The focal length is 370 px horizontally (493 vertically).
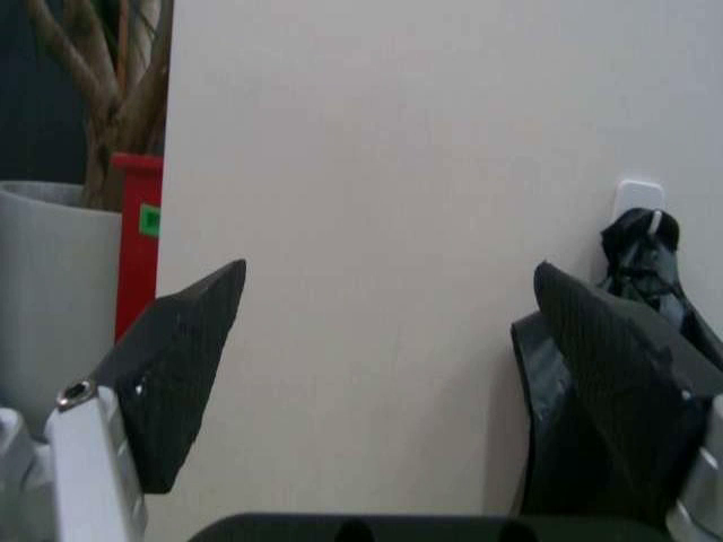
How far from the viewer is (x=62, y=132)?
1.02 metres

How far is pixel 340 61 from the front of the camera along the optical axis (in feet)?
1.51

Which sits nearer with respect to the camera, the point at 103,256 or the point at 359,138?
the point at 359,138

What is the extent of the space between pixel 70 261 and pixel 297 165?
541 millimetres

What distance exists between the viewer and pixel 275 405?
50.0 centimetres

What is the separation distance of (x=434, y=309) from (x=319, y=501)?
254 mm

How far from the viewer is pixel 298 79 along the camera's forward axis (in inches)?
18.44

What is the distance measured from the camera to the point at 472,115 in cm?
45.0

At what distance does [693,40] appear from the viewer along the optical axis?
419 mm

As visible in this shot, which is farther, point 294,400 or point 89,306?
point 89,306

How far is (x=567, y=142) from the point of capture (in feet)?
1.45

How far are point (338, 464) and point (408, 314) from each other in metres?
0.18

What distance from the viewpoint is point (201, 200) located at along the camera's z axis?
0.49 metres

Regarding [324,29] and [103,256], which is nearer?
[324,29]

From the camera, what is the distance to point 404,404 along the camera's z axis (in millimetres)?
482

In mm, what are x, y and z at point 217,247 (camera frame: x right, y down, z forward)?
(-192, -27, 494)

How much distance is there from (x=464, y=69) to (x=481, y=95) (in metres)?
0.03

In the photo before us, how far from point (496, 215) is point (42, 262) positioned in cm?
82.0

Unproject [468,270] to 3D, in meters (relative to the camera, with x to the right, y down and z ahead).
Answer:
(0.138, -0.004, 0.463)

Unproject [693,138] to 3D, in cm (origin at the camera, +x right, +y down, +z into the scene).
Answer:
(39.2, -12.0, 42.6)

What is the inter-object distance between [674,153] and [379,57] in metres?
0.36
